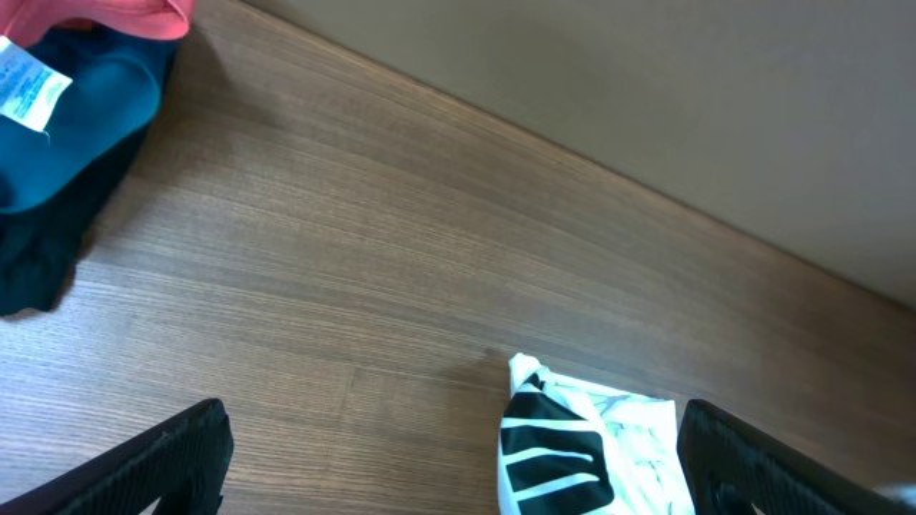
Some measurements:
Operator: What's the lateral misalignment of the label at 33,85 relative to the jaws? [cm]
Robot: left 22.1
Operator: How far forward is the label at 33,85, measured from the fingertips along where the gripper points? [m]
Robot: 0.183
